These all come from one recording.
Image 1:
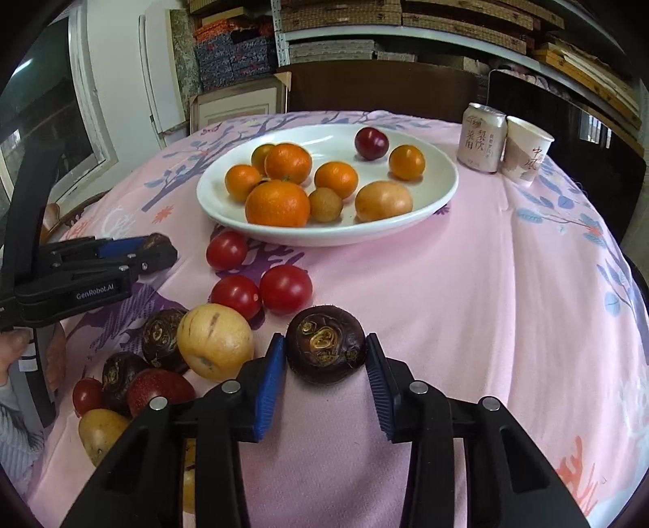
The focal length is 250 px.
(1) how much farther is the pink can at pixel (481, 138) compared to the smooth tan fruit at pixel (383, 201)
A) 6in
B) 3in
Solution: B) 3in
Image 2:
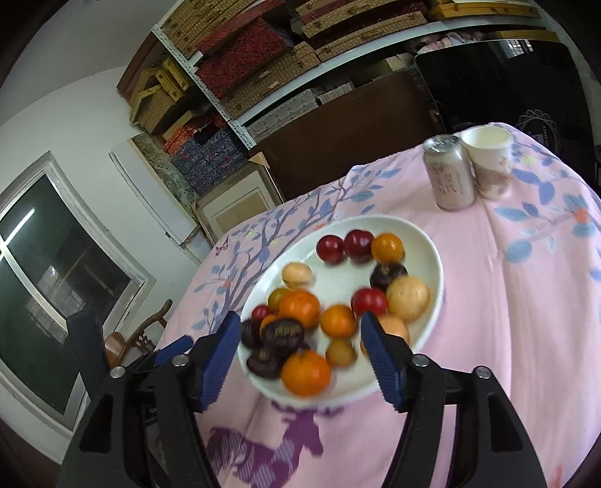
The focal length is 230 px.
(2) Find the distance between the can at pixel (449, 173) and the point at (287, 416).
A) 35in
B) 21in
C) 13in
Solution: C) 13in
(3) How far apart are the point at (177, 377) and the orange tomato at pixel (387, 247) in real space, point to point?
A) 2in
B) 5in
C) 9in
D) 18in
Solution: C) 9in
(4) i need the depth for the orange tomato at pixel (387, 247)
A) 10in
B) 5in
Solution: A) 10in
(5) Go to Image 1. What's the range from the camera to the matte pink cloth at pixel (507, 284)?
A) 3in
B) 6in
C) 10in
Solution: B) 6in
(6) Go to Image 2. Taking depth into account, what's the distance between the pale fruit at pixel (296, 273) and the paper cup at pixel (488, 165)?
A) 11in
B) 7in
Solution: A) 11in
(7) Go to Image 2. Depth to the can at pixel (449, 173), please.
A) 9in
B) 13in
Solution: A) 9in
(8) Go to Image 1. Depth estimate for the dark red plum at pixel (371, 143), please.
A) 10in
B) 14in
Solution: A) 10in
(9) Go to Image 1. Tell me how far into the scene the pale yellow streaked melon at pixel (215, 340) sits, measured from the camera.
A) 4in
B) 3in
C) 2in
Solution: A) 4in
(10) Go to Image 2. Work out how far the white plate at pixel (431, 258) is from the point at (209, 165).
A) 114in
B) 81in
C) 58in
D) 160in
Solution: C) 58in
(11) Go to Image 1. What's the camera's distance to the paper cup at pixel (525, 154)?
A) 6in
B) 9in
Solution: B) 9in
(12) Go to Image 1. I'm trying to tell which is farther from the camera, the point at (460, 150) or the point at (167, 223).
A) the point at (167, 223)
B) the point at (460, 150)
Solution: B) the point at (460, 150)
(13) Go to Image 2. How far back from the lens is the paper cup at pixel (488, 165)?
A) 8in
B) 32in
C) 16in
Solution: A) 8in
